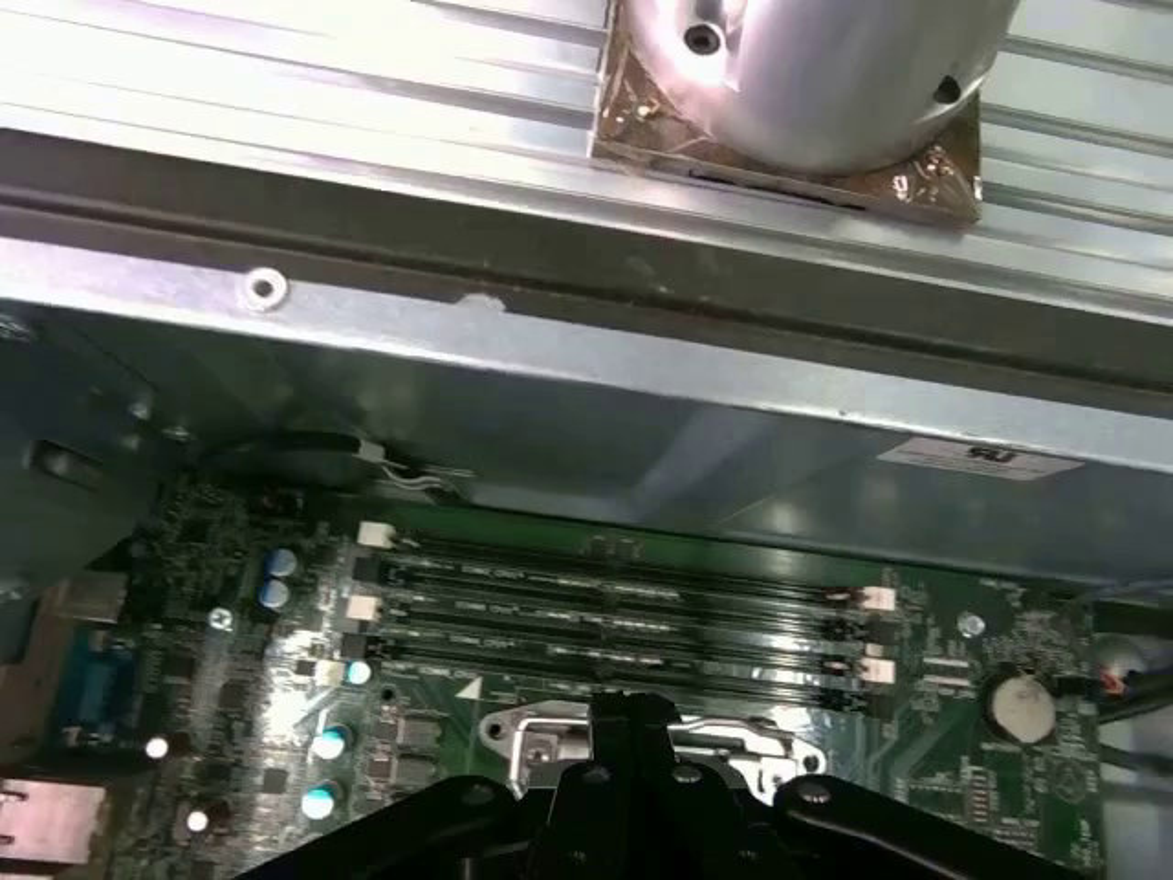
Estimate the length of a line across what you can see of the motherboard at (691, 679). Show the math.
Real size ~ 29.6 cm
Edge pixels: (65, 679), (1089, 679)
Size in the image = 1089 - 65 = 1024 px
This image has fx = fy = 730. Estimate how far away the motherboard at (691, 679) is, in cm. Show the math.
Depth = focal length * real size / size in the image = 730 * 29.6 / 1024 = 21.1 cm
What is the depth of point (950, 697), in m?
0.226
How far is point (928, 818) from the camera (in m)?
0.101
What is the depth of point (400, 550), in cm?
21.0
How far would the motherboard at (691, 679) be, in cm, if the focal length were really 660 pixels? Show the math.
Depth = focal length * real size / size in the image = 660 * 29.6 / 1024 = 19.1 cm
